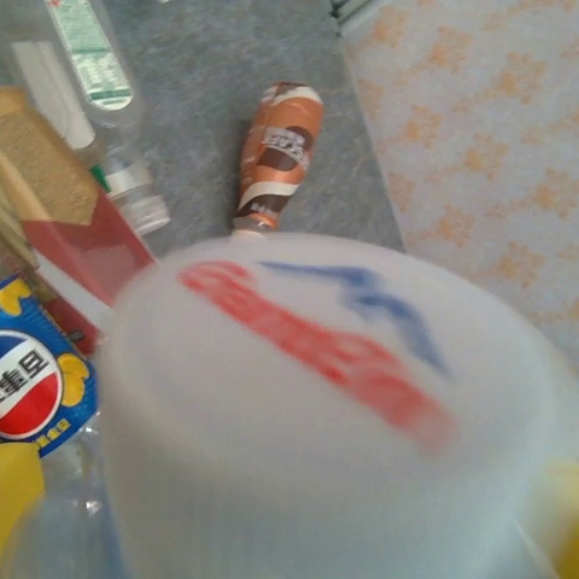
In a y-up frame laid over the photo, is the y component of the offset vector from the Pepsi-labelled bottle at pixel (4,386) toward the tan-and-red bottle at pixel (4,181) positive or negative?
Answer:
positive
A curtain is raised over the photo from its bottom edge. Which of the Pepsi-labelled bottle at pixel (4,386) or the tan-and-red bottle at pixel (4,181) gets covered first?
Answer:
the Pepsi-labelled bottle
